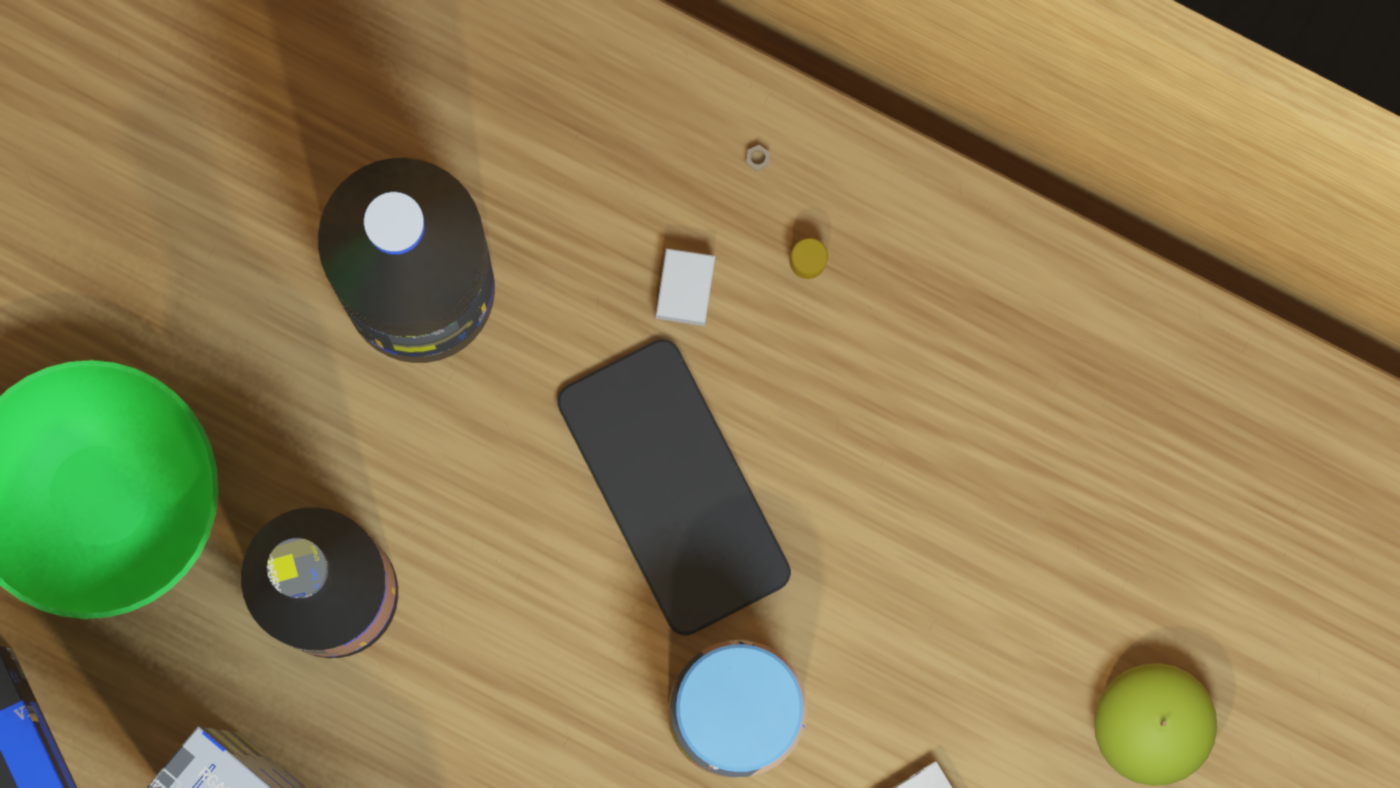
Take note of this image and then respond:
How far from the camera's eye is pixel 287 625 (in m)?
2.40

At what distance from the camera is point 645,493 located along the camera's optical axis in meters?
2.61

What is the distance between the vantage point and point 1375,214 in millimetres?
2334

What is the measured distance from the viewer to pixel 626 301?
263.1 cm

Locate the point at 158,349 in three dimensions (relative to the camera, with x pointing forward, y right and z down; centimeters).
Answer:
(262.3, -31.4, -2.6)

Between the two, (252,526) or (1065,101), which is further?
(252,526)

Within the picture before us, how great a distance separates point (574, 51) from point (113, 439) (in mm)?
350

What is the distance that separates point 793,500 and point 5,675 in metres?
0.46

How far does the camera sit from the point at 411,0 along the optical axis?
2.64 metres

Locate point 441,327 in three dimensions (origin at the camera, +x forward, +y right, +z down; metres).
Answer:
(2.463, -0.141, -0.036)

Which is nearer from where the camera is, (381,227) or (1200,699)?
(381,227)

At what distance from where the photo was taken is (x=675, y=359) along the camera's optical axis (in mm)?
2620

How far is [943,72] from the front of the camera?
8.368 ft

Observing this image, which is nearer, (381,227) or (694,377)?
(381,227)

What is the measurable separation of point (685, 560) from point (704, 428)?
0.08 m

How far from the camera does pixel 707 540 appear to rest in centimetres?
261.2

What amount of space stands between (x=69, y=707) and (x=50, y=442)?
153 millimetres
